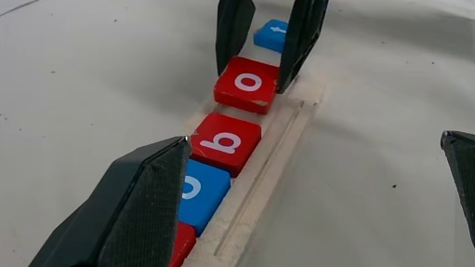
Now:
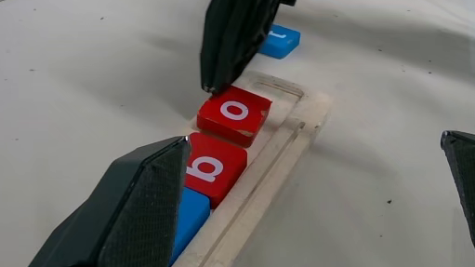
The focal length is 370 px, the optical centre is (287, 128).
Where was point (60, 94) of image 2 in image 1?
[83, 90]
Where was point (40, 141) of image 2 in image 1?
[67, 134]
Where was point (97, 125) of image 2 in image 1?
[118, 117]
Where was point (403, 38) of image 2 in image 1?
[408, 27]
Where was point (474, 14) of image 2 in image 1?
out of view
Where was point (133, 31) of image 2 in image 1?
[147, 29]
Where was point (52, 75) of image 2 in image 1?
[74, 73]
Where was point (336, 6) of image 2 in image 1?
out of view
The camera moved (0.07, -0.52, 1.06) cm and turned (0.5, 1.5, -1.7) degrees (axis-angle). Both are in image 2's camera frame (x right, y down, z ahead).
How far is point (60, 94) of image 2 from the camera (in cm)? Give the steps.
In image 1: (83, 90)
Lens distortion: small
Corrected for the turn = (83, 90) rotated by (-0.5, -1.5, 1.7) degrees = (72, 86)
Parallax in x = 72 - 60 = 12 px
Pixels from centre = 72 - 287 = -215 px
Depth = (focal length × move right - pixels from centre × move ahead) / parallax = (370 × 0.07 - (-215) × 1.06) / 12 = (25.9 - (-227.9)) / 12 = 253.8 / 12 = 21.2 cm
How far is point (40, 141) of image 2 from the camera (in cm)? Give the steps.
In image 1: (67, 134)
Lens distortion: too large to triangulate
Depth ≈ 18.2 cm
